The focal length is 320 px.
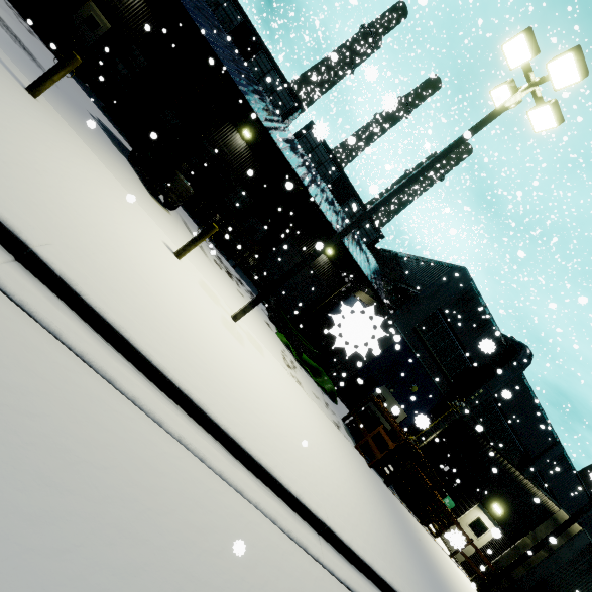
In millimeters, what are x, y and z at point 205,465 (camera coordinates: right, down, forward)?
(-990, 1860, 3512)

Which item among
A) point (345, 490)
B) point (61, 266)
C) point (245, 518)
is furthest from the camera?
point (345, 490)

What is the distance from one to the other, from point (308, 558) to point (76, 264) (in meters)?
4.46

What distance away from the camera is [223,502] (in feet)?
11.0

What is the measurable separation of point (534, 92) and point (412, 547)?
12.2 metres

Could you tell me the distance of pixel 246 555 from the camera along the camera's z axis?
310cm

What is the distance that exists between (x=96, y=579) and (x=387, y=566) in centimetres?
556

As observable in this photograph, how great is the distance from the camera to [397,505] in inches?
413

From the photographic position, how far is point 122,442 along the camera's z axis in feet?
9.06

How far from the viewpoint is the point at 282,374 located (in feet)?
29.3

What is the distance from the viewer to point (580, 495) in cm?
2476

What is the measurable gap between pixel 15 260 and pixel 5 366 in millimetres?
1283

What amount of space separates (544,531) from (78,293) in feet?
62.7

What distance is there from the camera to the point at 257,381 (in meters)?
6.39

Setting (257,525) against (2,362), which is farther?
(257,525)

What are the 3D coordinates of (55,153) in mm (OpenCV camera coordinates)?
(-3930, -2323, 5417)

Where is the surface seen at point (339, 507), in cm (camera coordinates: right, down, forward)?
(75, 364, 544)

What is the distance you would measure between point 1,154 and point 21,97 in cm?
318

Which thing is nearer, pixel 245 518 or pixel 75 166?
pixel 245 518

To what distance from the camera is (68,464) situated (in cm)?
222

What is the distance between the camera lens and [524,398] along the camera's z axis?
2129cm

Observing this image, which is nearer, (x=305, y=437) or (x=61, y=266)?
(x=61, y=266)

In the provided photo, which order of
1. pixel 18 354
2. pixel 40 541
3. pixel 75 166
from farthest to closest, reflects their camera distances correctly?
pixel 75 166
pixel 18 354
pixel 40 541
